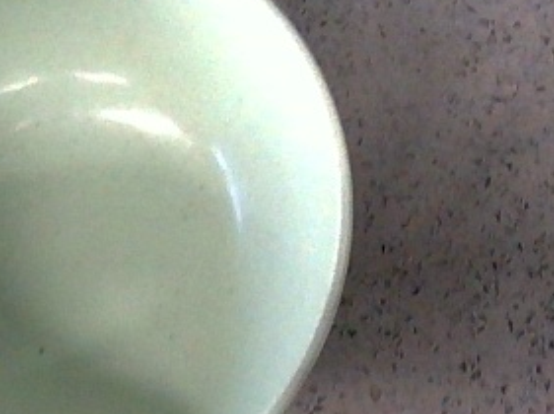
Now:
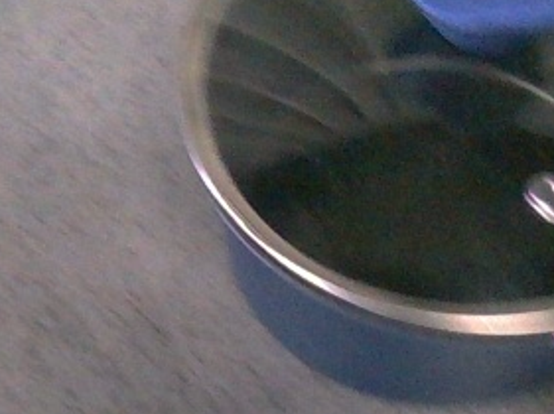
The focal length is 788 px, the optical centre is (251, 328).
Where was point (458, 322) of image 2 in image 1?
out of view
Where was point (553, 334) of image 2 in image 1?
out of view
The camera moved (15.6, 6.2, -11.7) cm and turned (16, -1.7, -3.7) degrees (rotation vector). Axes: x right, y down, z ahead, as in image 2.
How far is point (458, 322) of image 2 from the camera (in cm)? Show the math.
Match in image 1: out of view, so can't triangulate
Depth ≈ 19.7 cm
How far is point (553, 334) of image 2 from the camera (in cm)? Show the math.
Match in image 1: out of view, so can't triangulate
Depth ≈ 19.6 cm
